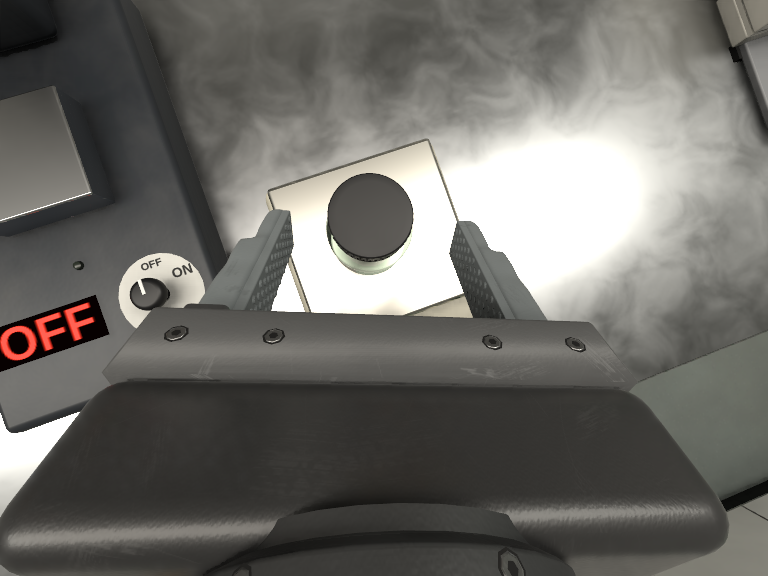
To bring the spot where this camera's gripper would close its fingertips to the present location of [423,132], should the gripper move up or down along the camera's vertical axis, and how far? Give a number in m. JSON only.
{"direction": "up", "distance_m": 0.137}

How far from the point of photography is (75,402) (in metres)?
0.261

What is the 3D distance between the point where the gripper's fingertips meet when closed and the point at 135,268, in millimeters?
230

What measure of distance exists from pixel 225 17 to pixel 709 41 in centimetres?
53.5

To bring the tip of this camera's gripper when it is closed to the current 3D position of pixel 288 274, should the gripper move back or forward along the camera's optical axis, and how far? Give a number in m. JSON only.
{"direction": "forward", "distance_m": 0.163}

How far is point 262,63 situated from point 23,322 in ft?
1.044

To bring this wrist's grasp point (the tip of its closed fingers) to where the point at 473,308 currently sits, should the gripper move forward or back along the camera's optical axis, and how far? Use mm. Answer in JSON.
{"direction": "back", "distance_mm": 31}

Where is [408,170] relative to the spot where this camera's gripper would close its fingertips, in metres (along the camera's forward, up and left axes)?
(0.126, 0.079, -0.027)

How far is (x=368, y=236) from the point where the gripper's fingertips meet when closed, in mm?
36

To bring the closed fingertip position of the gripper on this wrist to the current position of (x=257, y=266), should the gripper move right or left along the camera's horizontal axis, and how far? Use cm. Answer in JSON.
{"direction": "left", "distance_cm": 4.0}

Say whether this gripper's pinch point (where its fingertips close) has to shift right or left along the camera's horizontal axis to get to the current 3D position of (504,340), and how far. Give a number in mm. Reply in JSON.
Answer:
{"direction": "right", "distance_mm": 34}

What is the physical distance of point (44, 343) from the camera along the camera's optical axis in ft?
0.853

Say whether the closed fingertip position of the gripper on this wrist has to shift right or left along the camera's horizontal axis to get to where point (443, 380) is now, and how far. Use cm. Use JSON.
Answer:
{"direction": "right", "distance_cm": 1.7}

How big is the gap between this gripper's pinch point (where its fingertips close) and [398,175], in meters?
0.147

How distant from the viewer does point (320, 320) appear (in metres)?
0.076

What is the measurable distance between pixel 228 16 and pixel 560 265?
0.435m

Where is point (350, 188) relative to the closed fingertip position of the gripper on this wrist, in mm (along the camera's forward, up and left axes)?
(36, 34, 16)

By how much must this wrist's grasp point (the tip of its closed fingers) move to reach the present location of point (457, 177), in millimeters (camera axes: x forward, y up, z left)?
(176, 90, -83)

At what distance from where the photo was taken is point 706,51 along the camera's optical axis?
360 millimetres

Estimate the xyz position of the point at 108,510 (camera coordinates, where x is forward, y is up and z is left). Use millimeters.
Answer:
(43, -30, 37)
